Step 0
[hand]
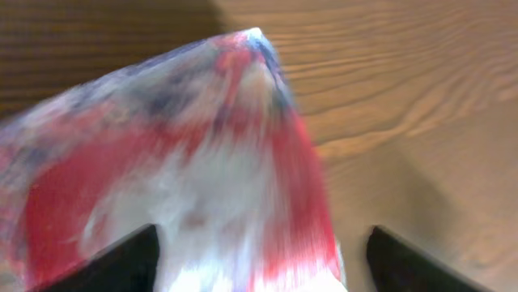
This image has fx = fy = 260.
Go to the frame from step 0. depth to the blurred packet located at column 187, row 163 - 6.6 inches.
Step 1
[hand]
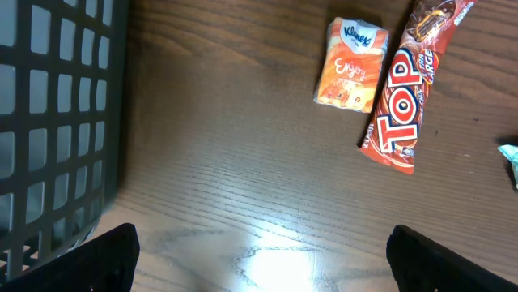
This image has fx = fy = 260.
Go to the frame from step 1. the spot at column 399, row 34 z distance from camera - 9.9 inches.
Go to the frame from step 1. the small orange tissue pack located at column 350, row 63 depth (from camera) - 8.9 inches.
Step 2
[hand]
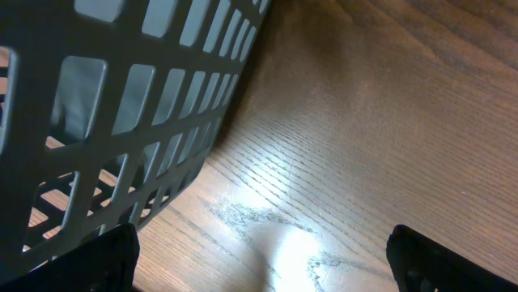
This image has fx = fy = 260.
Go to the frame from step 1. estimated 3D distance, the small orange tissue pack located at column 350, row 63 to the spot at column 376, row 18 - 2.6 inches.
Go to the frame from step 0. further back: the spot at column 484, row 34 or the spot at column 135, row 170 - The spot at column 484, row 34.
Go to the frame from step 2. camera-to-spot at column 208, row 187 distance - 11.1 inches.
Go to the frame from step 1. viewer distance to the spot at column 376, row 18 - 9.9 inches.
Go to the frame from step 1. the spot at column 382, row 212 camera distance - 10.9 inches.
